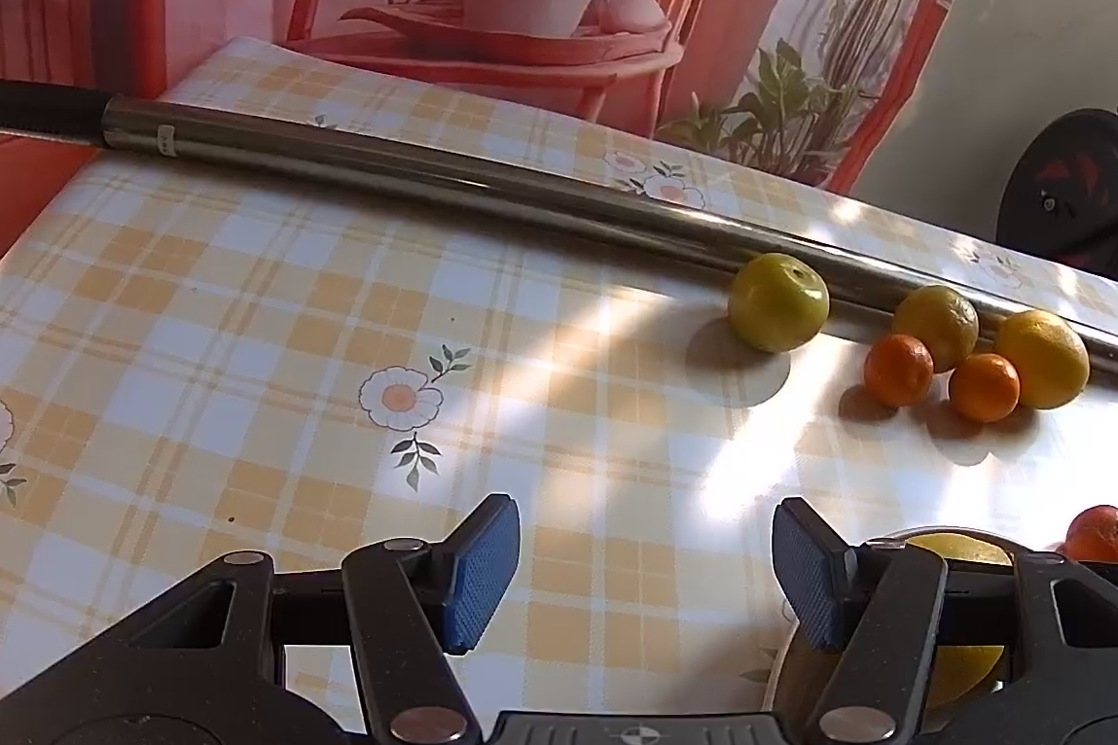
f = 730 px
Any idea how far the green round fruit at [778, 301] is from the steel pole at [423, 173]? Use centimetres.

17.6 centimetres

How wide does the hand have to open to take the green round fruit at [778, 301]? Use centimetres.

4.5 centimetres

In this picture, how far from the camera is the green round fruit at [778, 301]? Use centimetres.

31.8 centimetres

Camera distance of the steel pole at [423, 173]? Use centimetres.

33.1 centimetres

